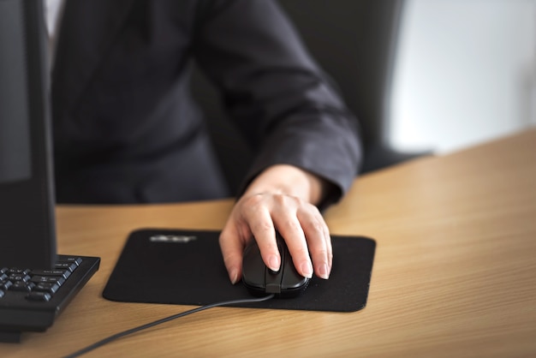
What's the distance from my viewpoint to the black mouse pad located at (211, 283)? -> I'd estimate 98.0 centimetres.
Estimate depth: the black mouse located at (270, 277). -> That's 94.2 centimetres.
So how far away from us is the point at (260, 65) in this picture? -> Approximately 132.3 centimetres.
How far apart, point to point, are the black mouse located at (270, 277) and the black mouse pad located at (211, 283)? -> Roughly 6.5 centimetres.
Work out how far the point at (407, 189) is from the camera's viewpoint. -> Estimated at 121.2 centimetres.
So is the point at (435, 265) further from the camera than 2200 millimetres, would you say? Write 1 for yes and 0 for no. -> 0
